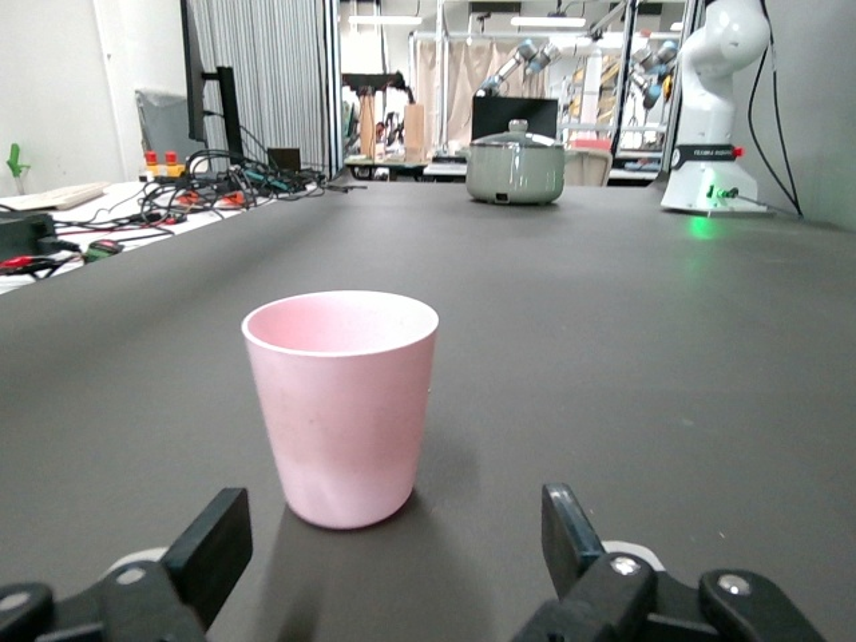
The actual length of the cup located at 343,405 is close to 9.9 cm.
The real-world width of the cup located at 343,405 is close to 6.4 cm.
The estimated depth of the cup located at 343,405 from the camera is 17.7 cm.
